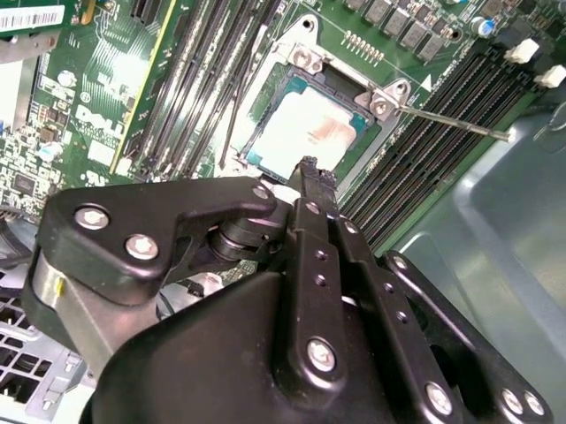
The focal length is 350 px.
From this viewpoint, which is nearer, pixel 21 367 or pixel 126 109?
pixel 126 109

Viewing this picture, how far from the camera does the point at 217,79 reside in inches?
6.84

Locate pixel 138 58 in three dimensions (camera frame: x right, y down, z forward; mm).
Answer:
(-71, -75, 172)

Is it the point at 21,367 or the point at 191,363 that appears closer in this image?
the point at 191,363

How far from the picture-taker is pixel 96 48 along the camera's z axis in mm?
169

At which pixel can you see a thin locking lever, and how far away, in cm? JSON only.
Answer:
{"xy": [451, 123], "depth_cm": 13.9}

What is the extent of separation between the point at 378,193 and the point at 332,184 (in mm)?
64

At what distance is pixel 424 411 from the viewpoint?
0.06 metres

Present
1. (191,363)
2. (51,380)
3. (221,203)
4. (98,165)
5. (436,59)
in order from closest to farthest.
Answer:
(191,363) < (221,203) < (436,59) < (98,165) < (51,380)

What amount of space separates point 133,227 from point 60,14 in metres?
0.12

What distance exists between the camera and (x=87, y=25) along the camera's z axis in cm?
16.4

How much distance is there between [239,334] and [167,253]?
0.072 feet

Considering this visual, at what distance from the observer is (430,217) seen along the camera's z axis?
0.21m

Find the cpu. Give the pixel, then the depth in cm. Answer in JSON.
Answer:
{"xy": [302, 128], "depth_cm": 18.1}

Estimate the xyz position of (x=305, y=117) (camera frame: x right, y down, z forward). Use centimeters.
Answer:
(1.2, -4.7, 17.7)

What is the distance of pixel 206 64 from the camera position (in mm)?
170

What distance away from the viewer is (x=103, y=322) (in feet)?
0.21

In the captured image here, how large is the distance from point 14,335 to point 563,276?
31.0 cm

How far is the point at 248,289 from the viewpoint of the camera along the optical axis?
0.258ft
